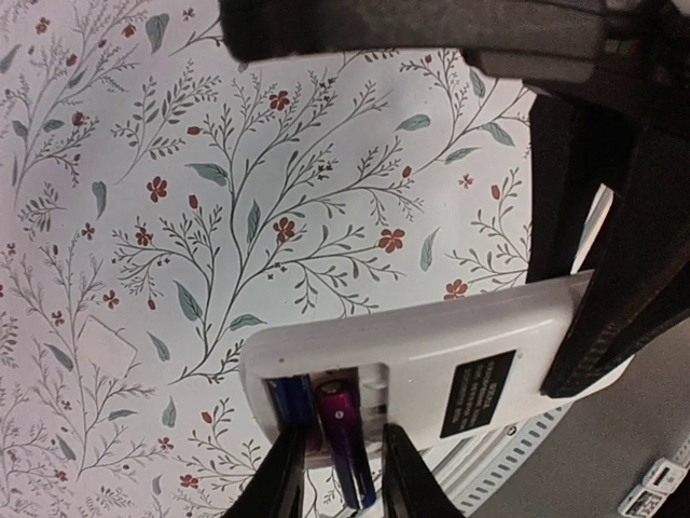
Lateral offset, tool tip to the black label? Roughly is fine. right by 34 mm
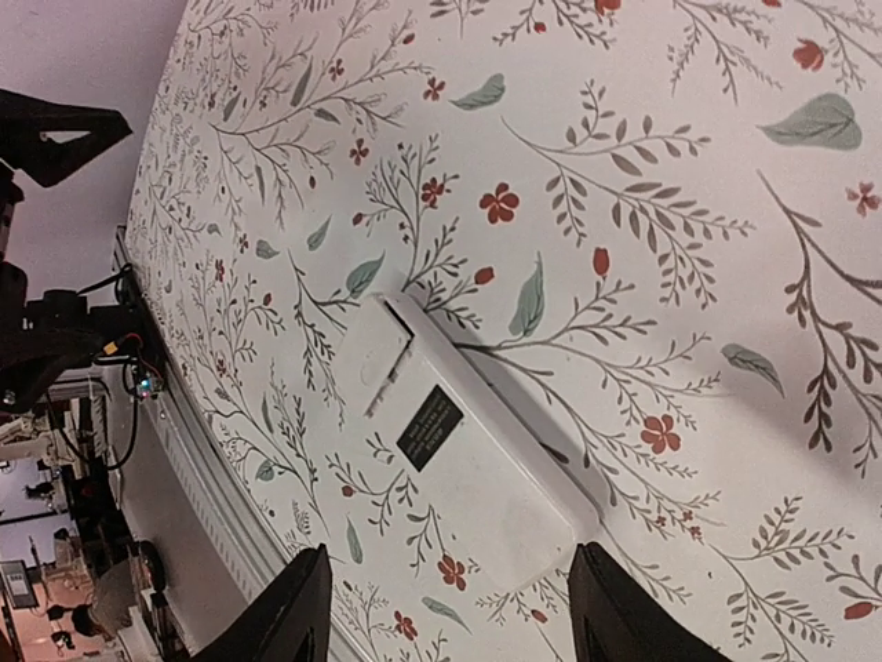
Lateral offset, tool tip to the black label? Roughly is fine. left by 4 mm
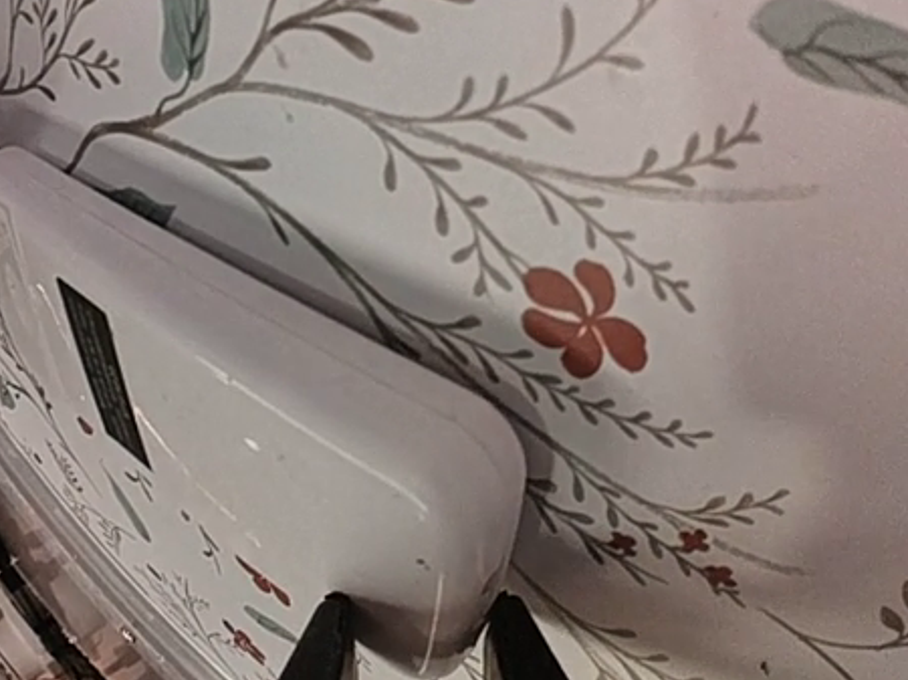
Lateral offset, tool tip to the black label? Roughly is fine. left by 54 mm
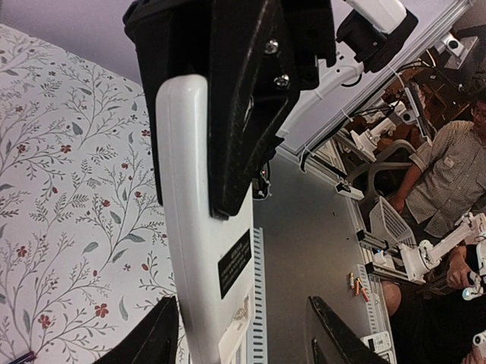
Lateral offset, tool tip to the black label? Roughly is fine. left by 4 mm
